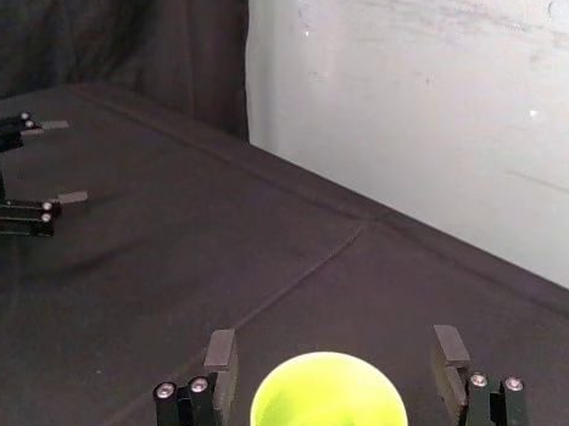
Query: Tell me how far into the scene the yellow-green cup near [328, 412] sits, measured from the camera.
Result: about 23.6 centimetres
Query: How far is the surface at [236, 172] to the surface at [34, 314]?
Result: about 25.7 centimetres
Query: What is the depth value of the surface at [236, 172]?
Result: about 55.0 centimetres
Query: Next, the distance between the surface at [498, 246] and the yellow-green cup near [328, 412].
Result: about 56.6 centimetres
